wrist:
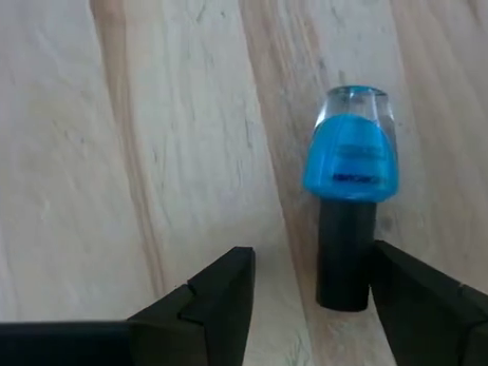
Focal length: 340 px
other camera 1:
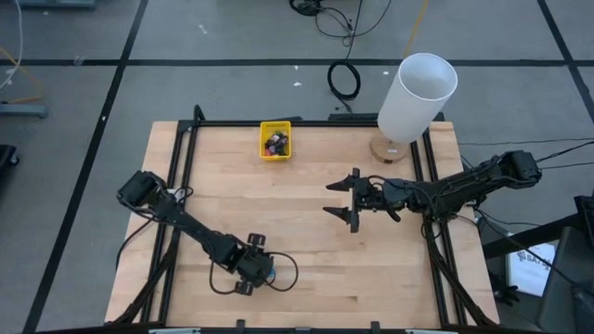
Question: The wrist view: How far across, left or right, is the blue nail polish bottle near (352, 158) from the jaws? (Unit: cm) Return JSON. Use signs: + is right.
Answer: {"right_cm": 0.9}

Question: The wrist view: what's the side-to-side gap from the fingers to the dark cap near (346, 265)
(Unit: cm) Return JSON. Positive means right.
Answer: {"right_cm": 0.9}

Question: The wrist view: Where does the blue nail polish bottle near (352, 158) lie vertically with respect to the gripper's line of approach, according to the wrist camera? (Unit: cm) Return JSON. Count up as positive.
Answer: {"up_cm": 3.3}

